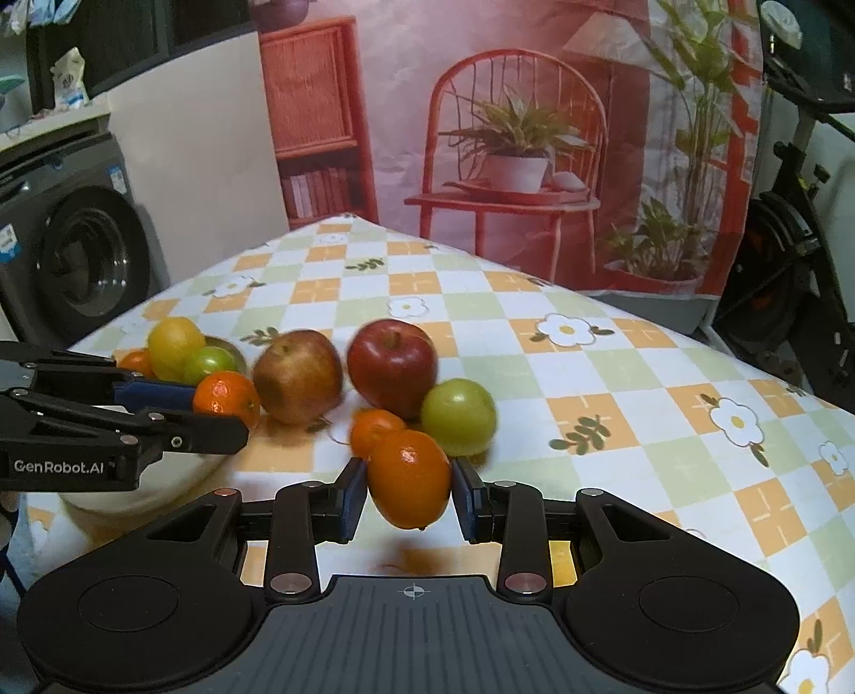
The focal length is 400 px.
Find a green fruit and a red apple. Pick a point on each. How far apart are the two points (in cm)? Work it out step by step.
Green fruit: at (458, 410), depth ≈ 22.5 cm
Red apple: at (393, 364), depth ≈ 24.4 cm
Gap across the image ≈ 4.6 cm
Depth gap = 24.4 - 22.5 = 1.9 cm
Distance = sqrt(gap across the image^2 + depth gap^2) = sqrt(4.6^2 + 1.9^2) = 5.0 cm
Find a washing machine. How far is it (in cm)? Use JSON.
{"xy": [78, 242], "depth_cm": 88.3}
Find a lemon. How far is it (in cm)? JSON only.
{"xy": [176, 338], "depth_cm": 28.7}
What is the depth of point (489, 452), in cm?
25.0
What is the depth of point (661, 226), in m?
0.83
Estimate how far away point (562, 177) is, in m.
0.78
